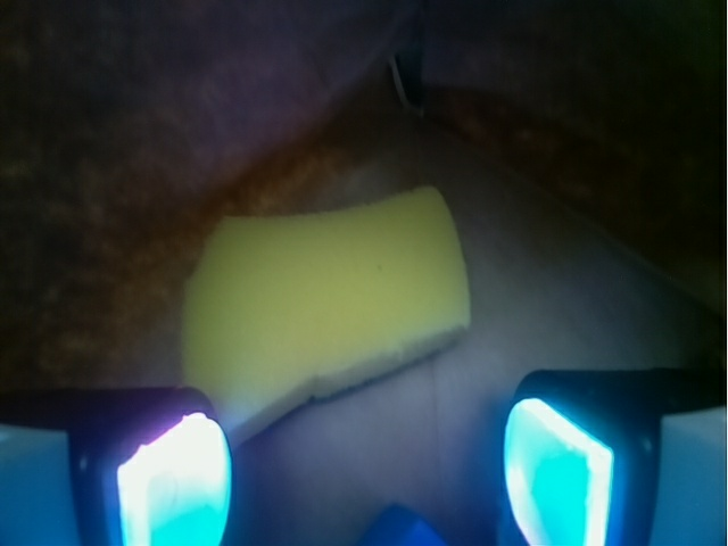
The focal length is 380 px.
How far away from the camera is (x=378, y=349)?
0.319 feet

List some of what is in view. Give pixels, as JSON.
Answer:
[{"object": "green sponge", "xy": [323, 296]}]

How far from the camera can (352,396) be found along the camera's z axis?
98 mm
